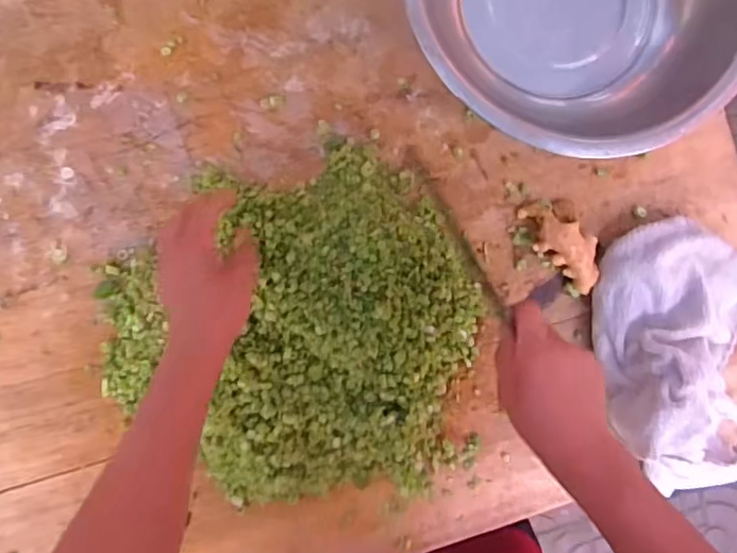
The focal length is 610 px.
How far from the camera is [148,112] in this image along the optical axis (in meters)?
0.620

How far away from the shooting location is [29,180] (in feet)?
2.042

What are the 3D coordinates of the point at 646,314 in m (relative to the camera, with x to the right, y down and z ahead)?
(0.289, 0.038, 0.621)

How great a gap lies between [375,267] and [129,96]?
11.97 inches

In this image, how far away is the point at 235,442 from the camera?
60.3cm

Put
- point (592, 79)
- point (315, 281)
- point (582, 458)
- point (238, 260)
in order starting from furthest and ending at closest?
point (592, 79) → point (315, 281) → point (238, 260) → point (582, 458)

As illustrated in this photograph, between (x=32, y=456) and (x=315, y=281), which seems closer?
(x=315, y=281)

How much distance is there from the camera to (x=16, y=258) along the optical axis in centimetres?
63.1

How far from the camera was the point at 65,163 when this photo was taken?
0.624 m

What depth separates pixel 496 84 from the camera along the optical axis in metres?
0.546

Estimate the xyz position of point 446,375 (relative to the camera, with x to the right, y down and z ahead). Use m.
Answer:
(0.083, 0.103, 0.647)

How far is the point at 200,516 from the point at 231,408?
15.4 centimetres

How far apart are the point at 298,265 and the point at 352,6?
276mm

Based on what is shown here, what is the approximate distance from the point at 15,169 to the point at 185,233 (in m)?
0.249

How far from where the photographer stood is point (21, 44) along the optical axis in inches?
24.10

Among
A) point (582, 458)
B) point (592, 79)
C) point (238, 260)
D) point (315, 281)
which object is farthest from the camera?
point (592, 79)

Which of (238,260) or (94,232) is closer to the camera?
(238,260)

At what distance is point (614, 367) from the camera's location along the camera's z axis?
629 mm

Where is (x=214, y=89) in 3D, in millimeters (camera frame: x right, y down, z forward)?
(-156, -192, 619)

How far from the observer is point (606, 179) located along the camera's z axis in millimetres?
647

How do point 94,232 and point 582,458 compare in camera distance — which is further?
point 94,232

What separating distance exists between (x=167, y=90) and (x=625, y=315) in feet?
1.717

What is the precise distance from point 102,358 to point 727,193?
0.693m
